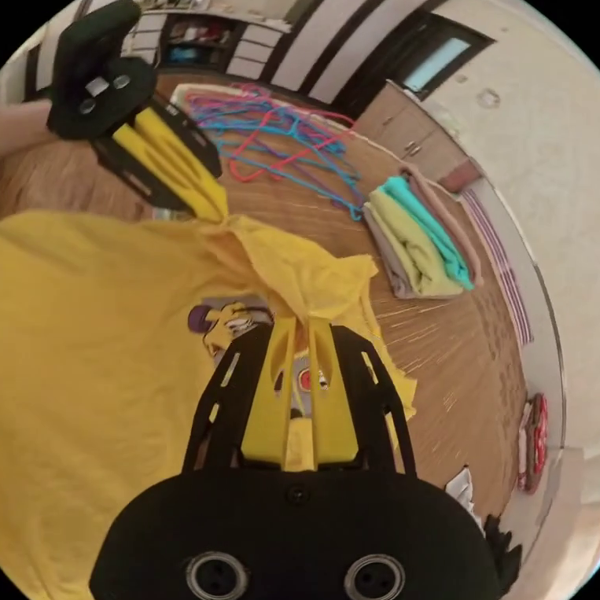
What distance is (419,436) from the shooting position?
0.341 meters

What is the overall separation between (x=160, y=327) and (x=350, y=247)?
1.155ft

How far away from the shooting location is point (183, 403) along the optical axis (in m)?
0.182

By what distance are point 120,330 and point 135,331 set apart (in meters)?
0.016

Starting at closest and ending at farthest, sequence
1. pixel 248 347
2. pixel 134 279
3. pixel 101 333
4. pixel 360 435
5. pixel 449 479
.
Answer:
pixel 360 435 < pixel 248 347 < pixel 101 333 < pixel 134 279 < pixel 449 479

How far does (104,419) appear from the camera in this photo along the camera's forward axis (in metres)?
0.134

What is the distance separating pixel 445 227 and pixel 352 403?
16.89 inches

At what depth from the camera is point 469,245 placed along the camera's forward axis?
33.4 centimetres

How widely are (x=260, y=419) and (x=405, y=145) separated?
204.8cm

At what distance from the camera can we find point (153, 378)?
0.176 metres

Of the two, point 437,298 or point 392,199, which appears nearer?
point 392,199

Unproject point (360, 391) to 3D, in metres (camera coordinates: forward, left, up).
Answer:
(0.074, -0.022, -0.033)

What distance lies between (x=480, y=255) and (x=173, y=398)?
167.2 cm

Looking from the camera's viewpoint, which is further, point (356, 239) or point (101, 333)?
point (356, 239)

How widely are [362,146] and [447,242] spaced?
2.031 ft

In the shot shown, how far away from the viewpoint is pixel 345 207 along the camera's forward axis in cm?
47.0

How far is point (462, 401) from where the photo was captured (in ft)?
1.543

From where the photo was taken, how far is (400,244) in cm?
42.6

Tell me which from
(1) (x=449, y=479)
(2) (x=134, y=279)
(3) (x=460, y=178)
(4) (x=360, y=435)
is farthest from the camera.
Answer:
(3) (x=460, y=178)

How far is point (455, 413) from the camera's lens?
435 millimetres

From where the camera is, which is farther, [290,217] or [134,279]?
[290,217]

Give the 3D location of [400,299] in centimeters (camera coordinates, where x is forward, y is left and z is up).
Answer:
(44.5, -21.5, 0.5)

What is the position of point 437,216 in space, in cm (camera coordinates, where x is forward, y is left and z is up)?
(36.9, -26.6, 16.6)
